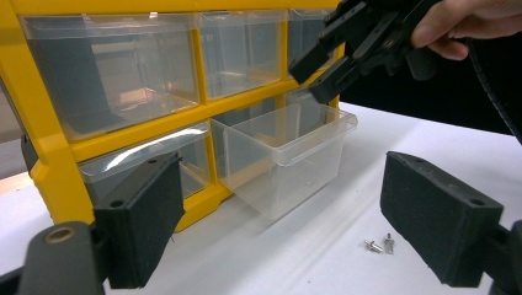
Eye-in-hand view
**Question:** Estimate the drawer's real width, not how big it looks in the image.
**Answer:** 136 millimeters

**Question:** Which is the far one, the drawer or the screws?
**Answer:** the screws

